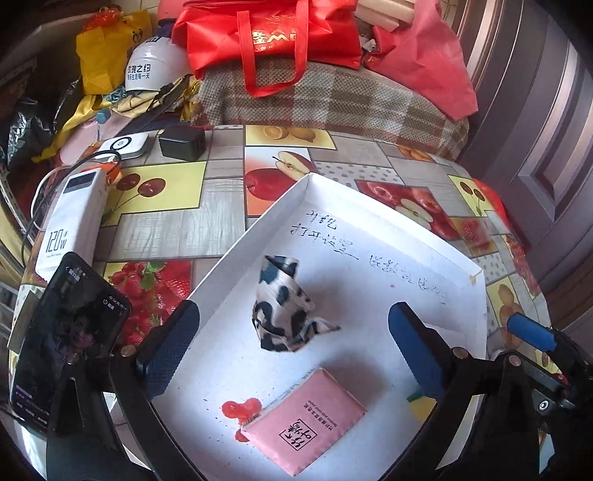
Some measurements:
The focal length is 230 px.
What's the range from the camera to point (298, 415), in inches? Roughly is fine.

~5 in

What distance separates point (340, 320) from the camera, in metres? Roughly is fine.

~0.19 m

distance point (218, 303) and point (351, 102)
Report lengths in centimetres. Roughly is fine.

~51 cm

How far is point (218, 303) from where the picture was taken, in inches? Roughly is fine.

~7 in

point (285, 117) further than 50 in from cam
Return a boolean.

False

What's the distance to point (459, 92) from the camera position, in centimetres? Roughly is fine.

~36 cm

